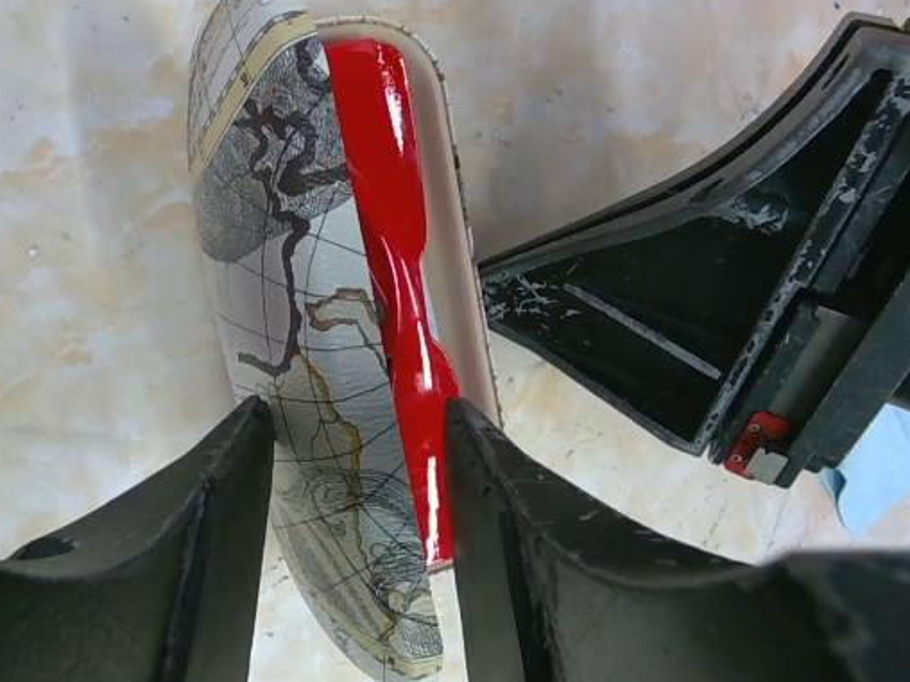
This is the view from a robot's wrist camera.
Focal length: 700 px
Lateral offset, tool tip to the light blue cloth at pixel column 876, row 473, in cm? 23.5 right
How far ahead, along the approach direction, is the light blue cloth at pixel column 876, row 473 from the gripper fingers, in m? 0.072
